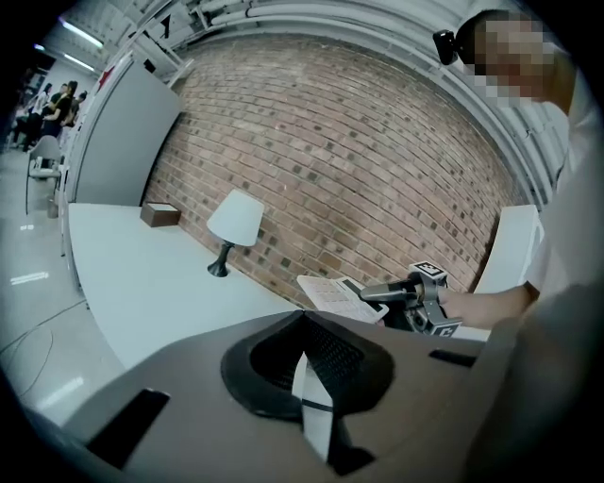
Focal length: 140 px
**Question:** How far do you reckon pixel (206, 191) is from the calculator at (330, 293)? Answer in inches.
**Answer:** 32.6 in.

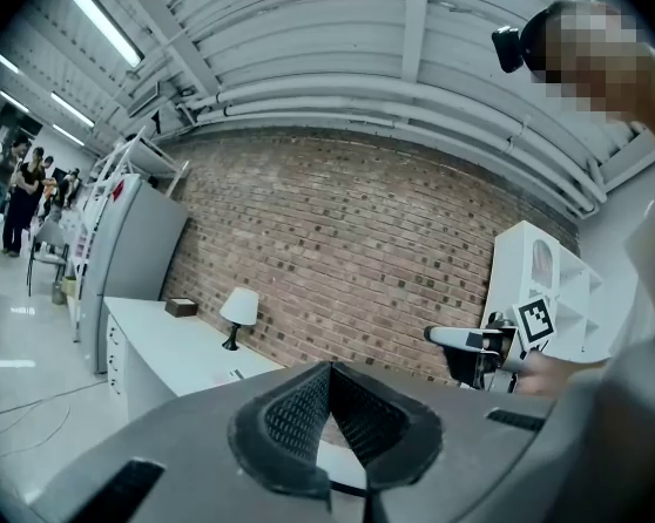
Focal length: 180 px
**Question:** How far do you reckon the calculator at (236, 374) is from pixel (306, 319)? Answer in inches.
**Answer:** 18.8 in.

